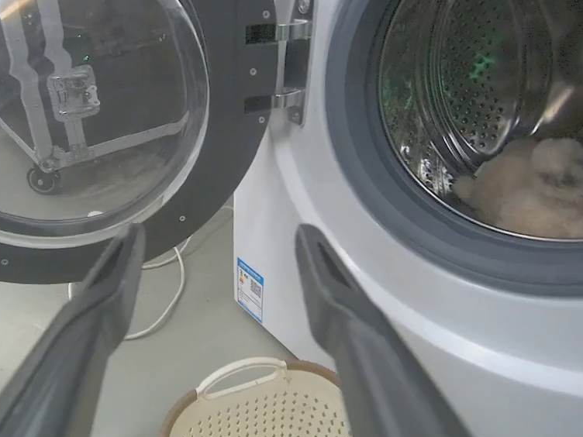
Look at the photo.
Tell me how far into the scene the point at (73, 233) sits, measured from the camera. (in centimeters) 35.3cm or so.
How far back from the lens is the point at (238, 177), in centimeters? 46.1cm or so.
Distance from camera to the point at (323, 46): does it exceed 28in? no
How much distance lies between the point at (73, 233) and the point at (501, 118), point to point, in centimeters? Roughly 67.7cm in a straight line.
